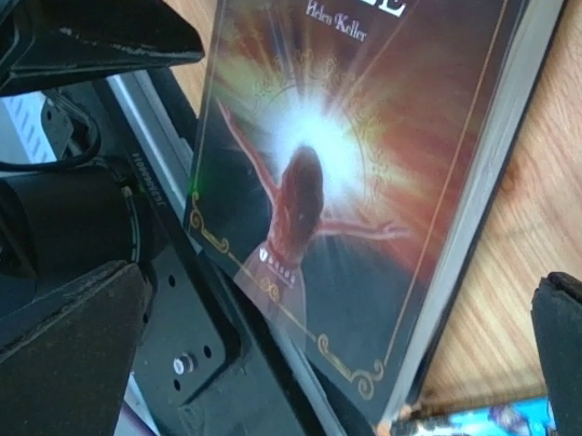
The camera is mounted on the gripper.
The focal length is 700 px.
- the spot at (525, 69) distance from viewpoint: 199 millimeters
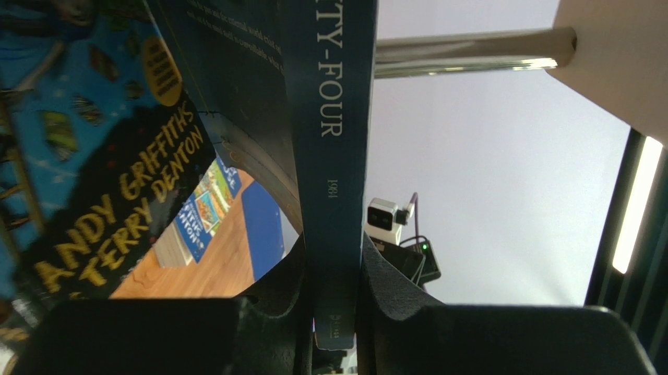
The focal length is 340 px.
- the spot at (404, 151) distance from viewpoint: 890 millimeters
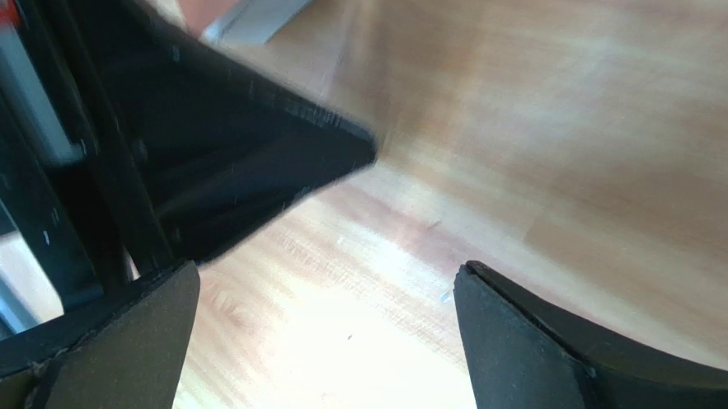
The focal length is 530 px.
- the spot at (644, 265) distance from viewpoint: 145 millimeters
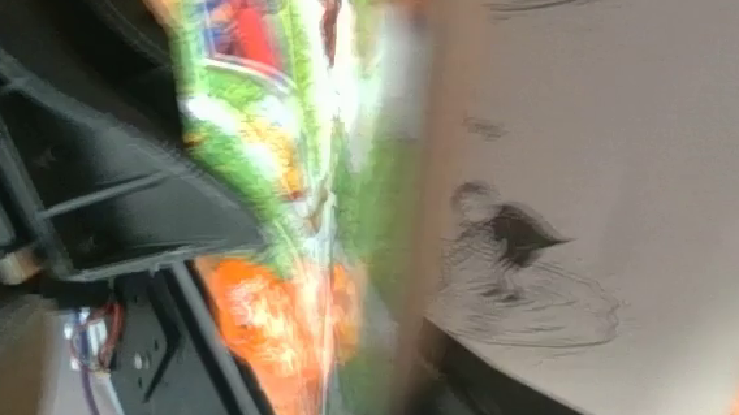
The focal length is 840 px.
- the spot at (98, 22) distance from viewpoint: 241 millimeters
